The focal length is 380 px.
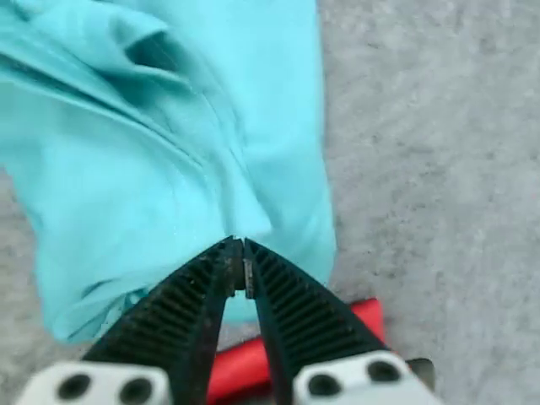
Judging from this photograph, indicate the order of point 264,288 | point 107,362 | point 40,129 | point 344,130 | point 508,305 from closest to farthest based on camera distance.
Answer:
point 107,362
point 264,288
point 40,129
point 344,130
point 508,305

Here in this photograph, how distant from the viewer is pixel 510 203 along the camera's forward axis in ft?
0.646

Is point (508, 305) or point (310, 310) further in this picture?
point (508, 305)

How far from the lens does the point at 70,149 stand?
139mm

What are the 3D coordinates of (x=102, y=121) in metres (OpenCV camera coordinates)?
(-0.058, -0.027, 0.137)

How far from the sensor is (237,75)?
5.60 inches

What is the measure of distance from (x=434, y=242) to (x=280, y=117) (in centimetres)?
10.8

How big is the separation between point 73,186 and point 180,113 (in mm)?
48

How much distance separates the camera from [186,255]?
15.5cm

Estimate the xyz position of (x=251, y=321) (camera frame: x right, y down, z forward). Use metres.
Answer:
(-0.007, 0.062, 0.191)

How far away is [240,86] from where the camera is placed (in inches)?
5.65

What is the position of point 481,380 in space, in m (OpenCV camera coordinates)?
(0.136, 0.115, 0.242)

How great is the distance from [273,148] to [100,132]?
0.064 metres

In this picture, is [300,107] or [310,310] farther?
[300,107]

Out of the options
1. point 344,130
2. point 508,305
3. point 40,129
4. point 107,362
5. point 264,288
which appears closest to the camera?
point 107,362

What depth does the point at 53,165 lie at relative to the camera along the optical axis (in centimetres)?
14.0

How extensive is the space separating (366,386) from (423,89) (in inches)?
5.27

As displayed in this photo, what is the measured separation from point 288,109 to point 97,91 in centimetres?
6.8

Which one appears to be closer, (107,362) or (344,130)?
(107,362)

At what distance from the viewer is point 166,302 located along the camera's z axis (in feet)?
0.325

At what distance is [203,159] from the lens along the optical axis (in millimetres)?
148

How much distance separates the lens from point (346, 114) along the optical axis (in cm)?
16.4

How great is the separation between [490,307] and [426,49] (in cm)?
15.2
